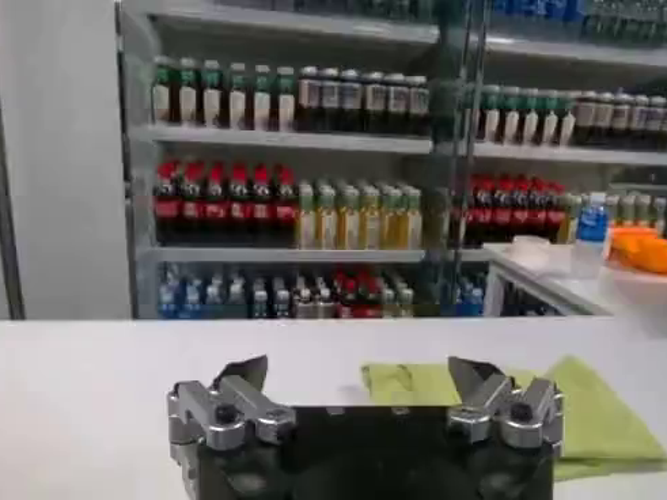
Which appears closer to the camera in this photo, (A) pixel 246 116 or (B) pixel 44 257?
(A) pixel 246 116

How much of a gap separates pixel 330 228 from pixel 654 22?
136.9 centimetres

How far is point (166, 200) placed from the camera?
52.43 inches

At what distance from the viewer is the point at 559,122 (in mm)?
1568

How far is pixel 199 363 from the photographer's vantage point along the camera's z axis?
0.58m

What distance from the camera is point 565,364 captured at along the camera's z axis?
0.61 meters

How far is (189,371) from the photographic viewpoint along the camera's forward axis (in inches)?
22.04

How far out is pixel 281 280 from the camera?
1554 mm

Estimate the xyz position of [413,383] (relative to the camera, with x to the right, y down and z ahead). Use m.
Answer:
(0.098, 0.164, 0.549)

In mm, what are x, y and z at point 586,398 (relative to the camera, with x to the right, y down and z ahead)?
(304, 179, 538)

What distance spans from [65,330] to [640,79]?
2075mm

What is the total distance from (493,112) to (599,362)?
3.449ft

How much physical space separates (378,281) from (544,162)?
2.851ft

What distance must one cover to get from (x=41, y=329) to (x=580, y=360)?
0.76m

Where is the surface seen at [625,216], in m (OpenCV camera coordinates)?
(1.109, -0.126, 1.700)

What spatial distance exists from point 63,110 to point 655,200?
2341mm

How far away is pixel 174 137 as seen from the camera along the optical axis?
4.248ft

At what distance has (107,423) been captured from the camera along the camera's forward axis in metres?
0.46

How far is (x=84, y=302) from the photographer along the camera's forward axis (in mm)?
1927

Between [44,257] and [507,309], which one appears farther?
[44,257]
